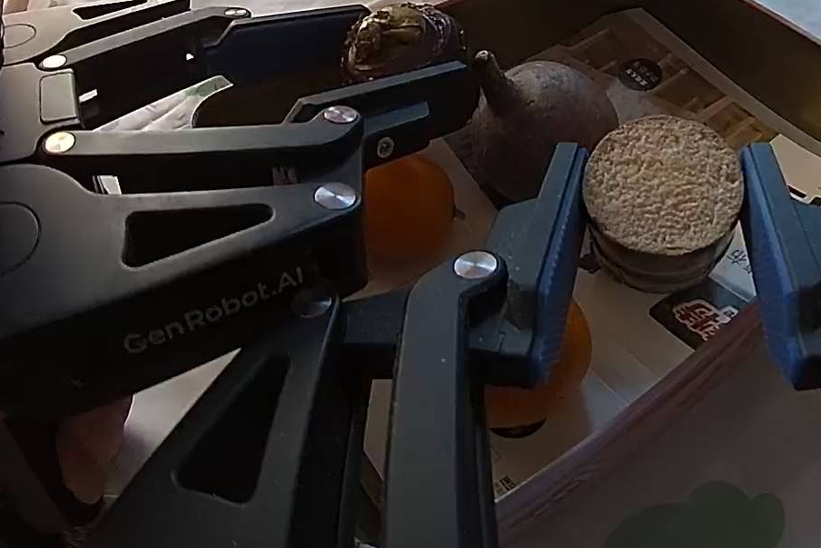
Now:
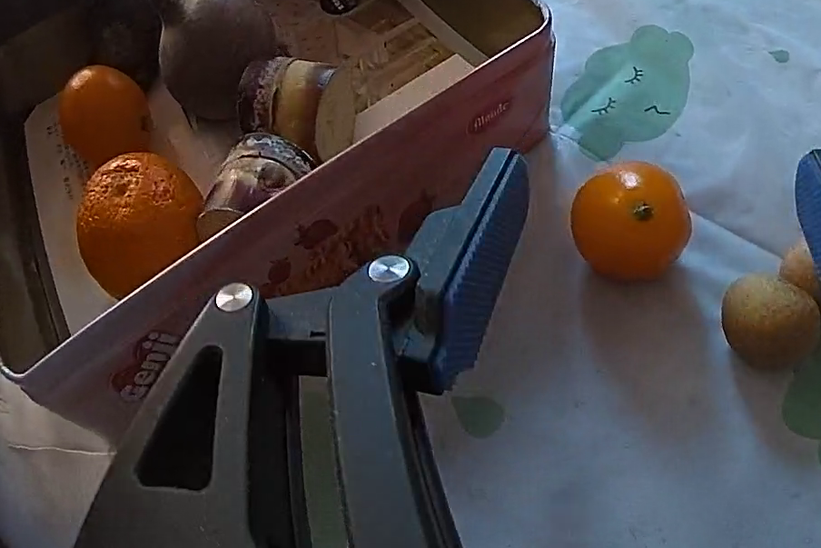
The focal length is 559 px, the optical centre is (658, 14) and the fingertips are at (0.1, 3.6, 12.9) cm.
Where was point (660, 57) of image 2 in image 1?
out of view
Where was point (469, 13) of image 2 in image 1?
[782, 92]
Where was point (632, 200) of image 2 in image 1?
out of view
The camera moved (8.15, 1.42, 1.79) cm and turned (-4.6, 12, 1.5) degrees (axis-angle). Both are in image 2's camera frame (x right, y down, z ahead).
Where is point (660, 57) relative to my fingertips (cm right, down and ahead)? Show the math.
Same point in image 1: out of view, so can't triangulate
Depth ≈ 22.7 cm
Right of the camera = (x − centre x) × depth / focal length = (660 − 658) × 22.7 / 559 = 0.1 cm
Down from the camera = (y − centre y) × depth / focal length = (57 − 14) × 22.7 / 559 = 1.7 cm
From the fingertips = (right, down, depth) − fingertips = (0.1, 1.7, 22.7) − (0.1, 3.6, 12.9) = (0.0, -1.9, 9.8) cm
Between the fingers? no
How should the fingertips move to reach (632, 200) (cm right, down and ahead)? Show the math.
Same point in image 1: out of view, so can't triangulate
Depth ≈ 13.2 cm
Right of the camera ≈ -0.6 cm
Down from the camera ≈ 4.6 cm
From the fingertips = (right, down, depth) − fingertips = (-0.6, 4.6, 13.2) − (0.1, 3.6, 12.9) = (-0.7, 1.0, 0.3) cm
Between the fingers? yes
